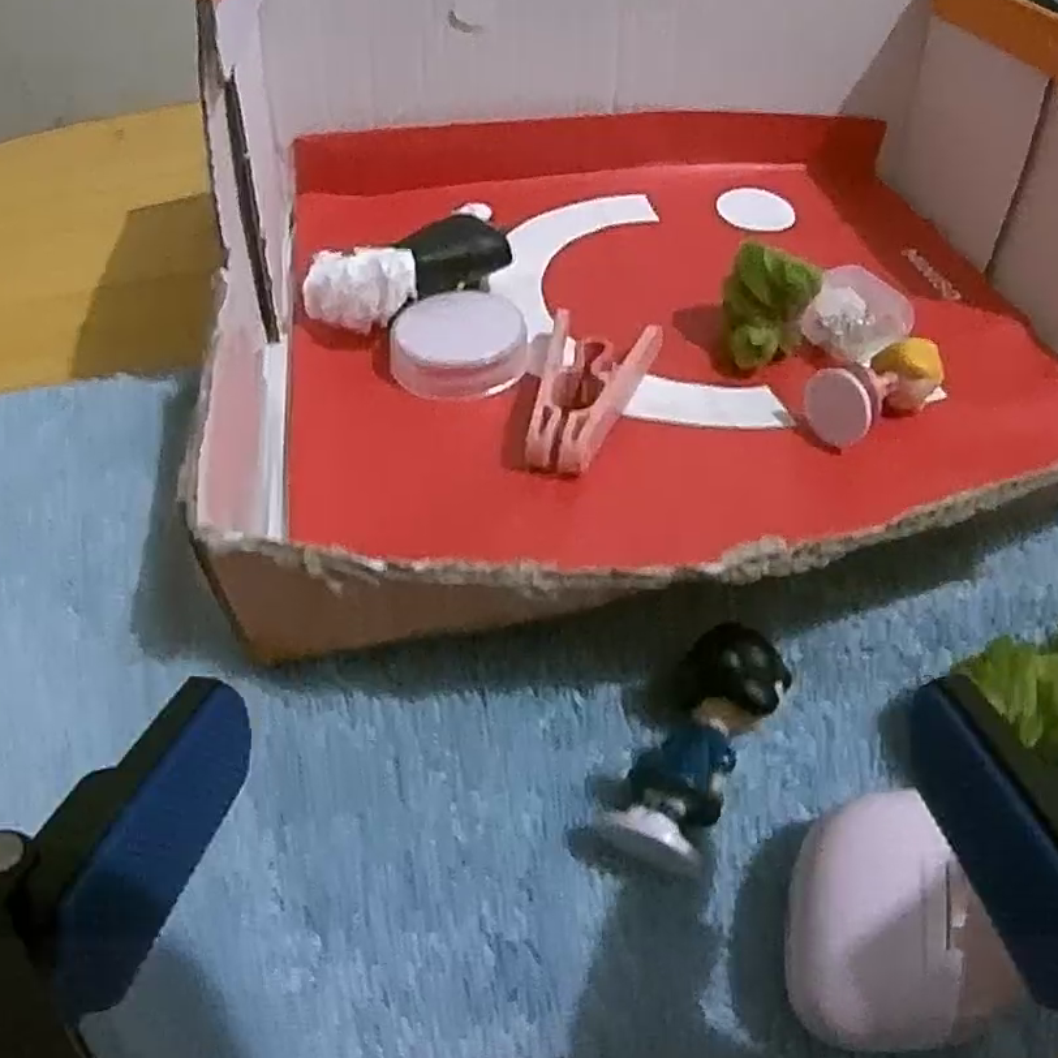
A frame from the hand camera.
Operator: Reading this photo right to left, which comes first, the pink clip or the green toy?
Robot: the green toy
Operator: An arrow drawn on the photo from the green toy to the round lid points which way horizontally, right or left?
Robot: left
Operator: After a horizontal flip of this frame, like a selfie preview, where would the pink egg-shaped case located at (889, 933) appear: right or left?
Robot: left
